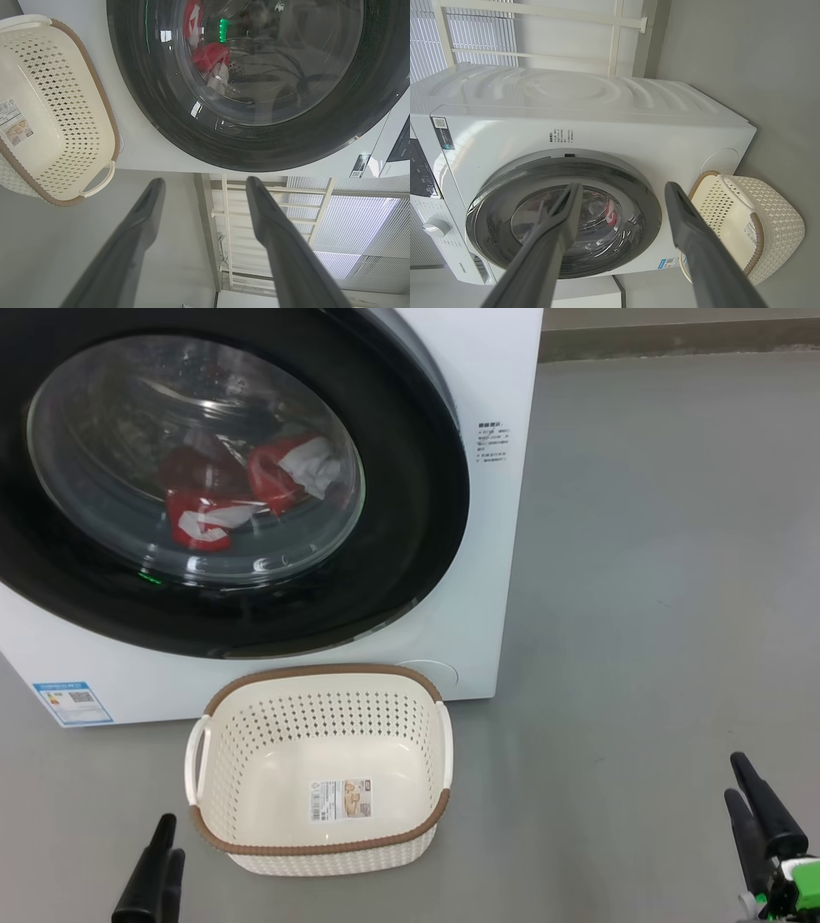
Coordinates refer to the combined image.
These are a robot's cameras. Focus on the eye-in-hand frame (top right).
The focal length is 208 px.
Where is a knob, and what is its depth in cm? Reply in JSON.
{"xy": [436, 227], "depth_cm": 51.5}
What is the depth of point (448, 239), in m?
0.563
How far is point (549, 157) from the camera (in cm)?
43.6
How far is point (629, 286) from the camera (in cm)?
188.2
